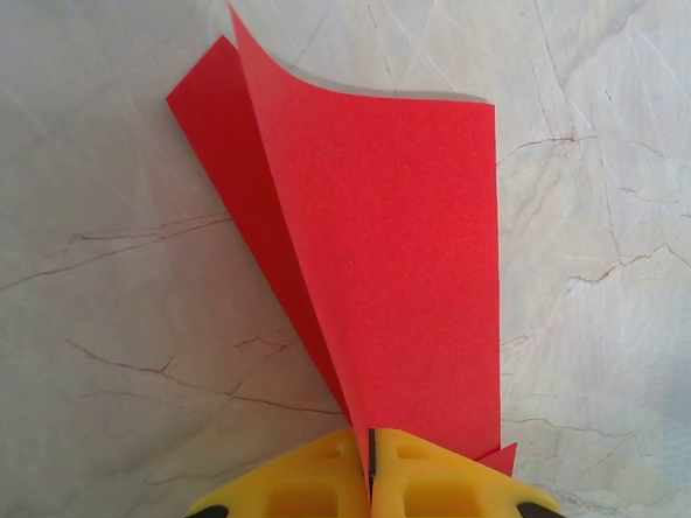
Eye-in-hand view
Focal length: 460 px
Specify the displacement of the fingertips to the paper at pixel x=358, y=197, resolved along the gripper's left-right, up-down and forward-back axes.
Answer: Left 0.2cm; up 4.5cm; forward 2.8cm.
